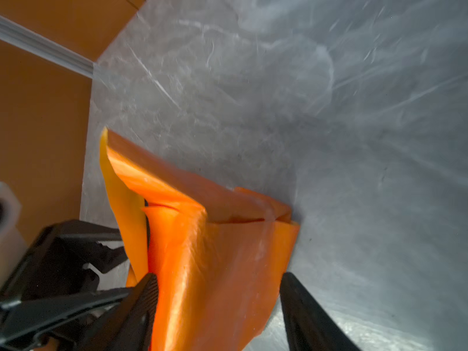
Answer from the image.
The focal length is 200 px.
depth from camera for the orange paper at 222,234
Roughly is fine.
13 centimetres

